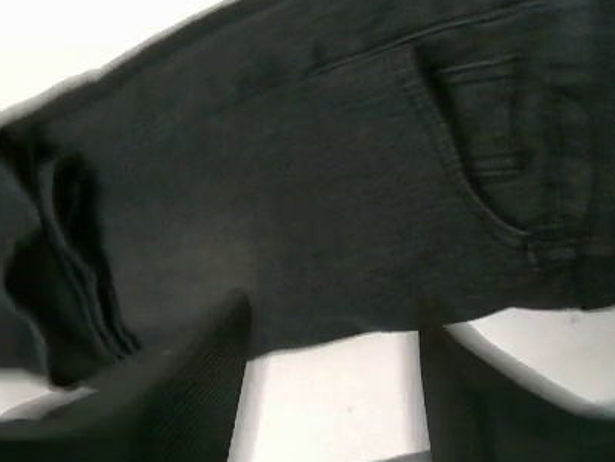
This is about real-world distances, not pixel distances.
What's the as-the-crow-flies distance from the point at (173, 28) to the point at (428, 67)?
It comes to 158 millimeters.

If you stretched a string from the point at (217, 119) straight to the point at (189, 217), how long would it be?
The distance is about 66 millimeters.

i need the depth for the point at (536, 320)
Around 303 millimeters.

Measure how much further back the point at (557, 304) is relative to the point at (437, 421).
Around 129 millimeters deeper.

